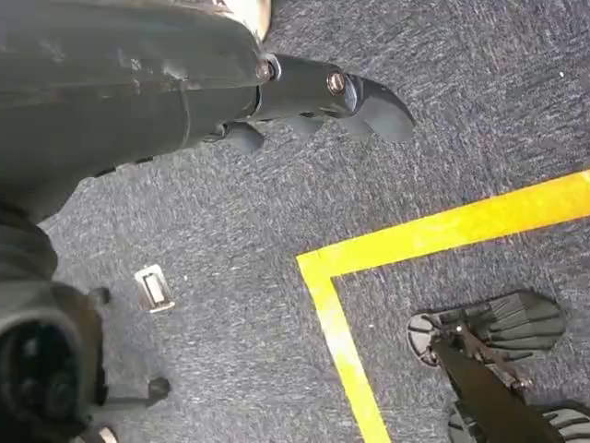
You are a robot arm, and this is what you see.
depth reading for point (216, 364) (inches) = 37.7
point (500, 357) range from camera (inches) = 23.5
point (216, 233) depth (from camera) (inches) = 34.9
point (554, 405) z-depth (inches) = 23.5
Euclidean distance point (216, 364) to point (463, 269) (inches) = 24.6
